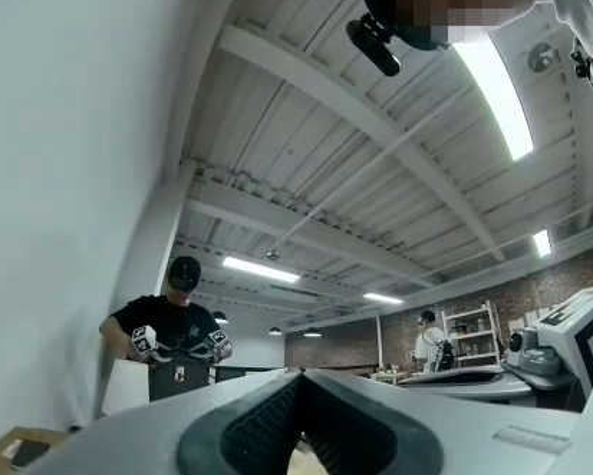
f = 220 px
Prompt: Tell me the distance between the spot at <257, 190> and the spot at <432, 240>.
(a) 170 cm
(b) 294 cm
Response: b

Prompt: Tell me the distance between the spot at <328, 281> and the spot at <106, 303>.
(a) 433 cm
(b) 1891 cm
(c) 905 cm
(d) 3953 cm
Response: a

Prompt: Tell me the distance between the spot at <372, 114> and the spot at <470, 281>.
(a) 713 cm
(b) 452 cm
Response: b

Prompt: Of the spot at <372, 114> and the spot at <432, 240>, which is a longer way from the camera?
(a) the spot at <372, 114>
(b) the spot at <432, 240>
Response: b

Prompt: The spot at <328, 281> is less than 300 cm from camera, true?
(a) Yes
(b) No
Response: b

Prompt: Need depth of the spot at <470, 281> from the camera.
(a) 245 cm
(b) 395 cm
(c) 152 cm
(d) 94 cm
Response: b

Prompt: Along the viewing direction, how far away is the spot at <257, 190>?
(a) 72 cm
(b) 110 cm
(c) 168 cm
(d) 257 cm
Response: d

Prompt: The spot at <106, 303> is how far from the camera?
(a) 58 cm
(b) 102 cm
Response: b

